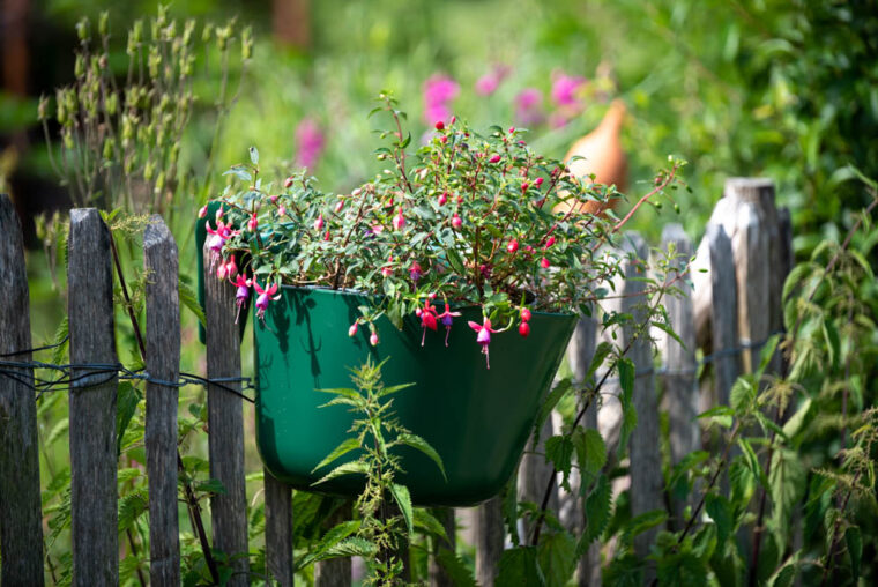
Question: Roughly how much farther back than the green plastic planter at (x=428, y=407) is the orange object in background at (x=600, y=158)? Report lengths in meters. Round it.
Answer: 0.9

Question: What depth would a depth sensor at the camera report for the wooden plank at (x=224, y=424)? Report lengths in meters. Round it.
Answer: 1.4

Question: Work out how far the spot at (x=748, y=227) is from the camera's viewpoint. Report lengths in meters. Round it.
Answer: 1.8

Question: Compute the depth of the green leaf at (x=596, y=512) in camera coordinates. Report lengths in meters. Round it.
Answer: 1.5

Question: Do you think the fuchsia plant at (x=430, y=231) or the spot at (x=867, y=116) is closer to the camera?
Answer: fuchsia plant at (x=430, y=231)

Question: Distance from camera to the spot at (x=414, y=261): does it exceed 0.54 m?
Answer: Yes

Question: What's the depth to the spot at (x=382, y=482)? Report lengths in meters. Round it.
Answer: 1.3

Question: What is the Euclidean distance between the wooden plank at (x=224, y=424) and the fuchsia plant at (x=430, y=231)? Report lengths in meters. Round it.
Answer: 0.3

